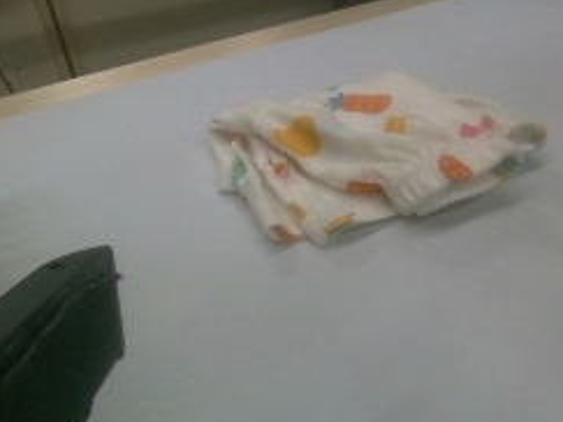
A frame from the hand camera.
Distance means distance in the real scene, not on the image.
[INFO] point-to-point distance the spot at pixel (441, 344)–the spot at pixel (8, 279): 8 in
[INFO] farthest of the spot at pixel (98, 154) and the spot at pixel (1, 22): the spot at pixel (1, 22)
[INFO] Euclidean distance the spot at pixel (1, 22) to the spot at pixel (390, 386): 55 in
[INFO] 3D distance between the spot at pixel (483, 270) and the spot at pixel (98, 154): 9 in
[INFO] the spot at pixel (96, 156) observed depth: 13 in
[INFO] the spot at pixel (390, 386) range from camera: 7 in
